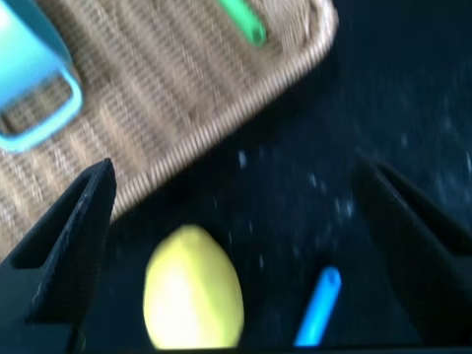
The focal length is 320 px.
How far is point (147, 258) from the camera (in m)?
0.241
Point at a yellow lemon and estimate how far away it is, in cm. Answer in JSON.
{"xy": [193, 295], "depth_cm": 18.9}
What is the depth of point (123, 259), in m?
0.241
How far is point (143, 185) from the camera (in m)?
0.173
